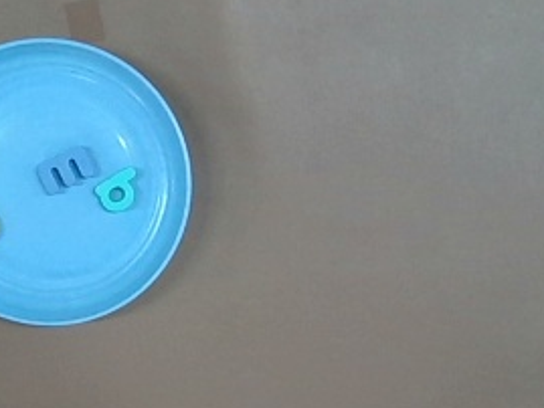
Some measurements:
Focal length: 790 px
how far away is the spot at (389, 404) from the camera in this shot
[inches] About 23.6 inches
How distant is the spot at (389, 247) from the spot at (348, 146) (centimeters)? About 8.1 centimeters
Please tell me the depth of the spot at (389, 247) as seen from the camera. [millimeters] About 593 millimeters
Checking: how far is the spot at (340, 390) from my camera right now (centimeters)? About 59.4 centimeters
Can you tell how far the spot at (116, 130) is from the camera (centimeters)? About 55.6 centimeters
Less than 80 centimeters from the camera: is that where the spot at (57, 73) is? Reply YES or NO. YES
